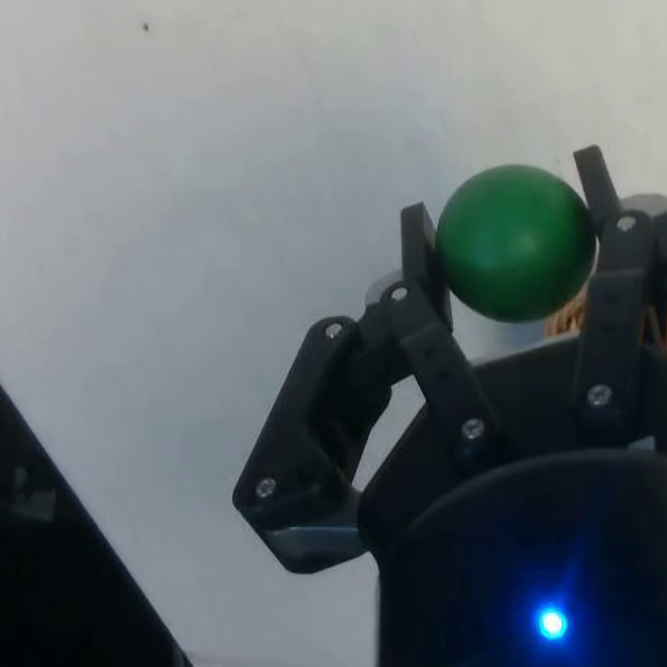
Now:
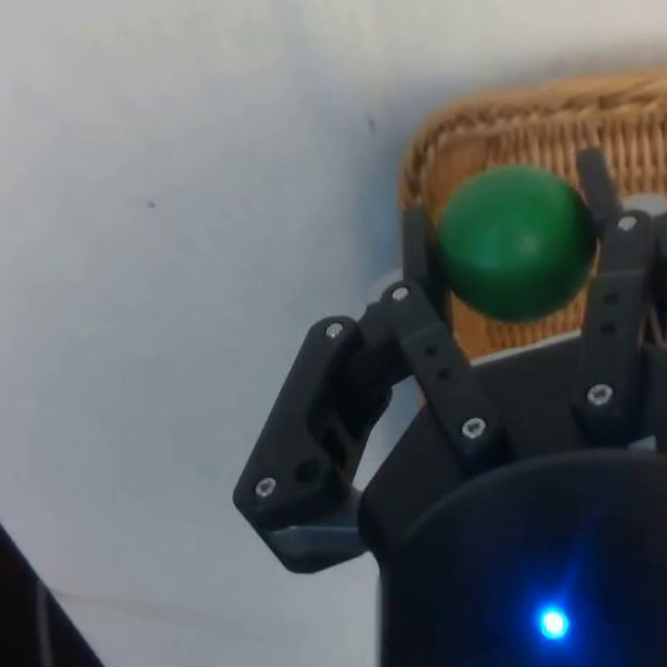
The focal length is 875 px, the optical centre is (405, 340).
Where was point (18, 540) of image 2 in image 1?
[181, 646]
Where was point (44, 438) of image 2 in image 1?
[209, 556]
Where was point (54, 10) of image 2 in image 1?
[241, 212]
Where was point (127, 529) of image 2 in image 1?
[279, 635]
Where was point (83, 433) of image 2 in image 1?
[244, 552]
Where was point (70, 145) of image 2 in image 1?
[248, 316]
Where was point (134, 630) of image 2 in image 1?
out of view
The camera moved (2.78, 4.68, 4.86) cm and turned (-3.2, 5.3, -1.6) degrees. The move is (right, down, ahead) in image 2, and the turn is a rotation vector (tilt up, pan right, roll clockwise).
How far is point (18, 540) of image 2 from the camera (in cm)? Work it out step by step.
Same point in image 1: (181, 646)
Lens distortion: small
Without the rotation = (181, 646) rotated by (3.2, -5.3, 1.6) degrees = (89, 593)
Disparity in x = 89 − 18 = 71 px
Pixels from centre = 89 − 405 = -316 px
Depth = (focal length × move right − pixels from centre × move ahead) / disparity = (875 × 2.78 − (-316) × 4.86) / 71 = (2432.5 − (-1535.76)) / 71 = 3968.26 / 71 = 55.9 cm
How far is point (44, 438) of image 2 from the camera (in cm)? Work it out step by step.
Same point in image 1: (209, 556)
Lens distortion: small
Without the rotation = (209, 556) rotated by (3.2, -5.3, 1.6) degrees = (119, 503)
Disparity in x = 119 − 44 = 75 px
Pixels from centre = 119 − 405 = -286 px
Depth = (focal length × move right − pixels from centre × move ahead) / disparity = (875 × 2.78 − (-286) × 4.86) / 75 = (2432.5 − (-1389.96)) / 75 = 3822.46 / 75 = 51.0 cm
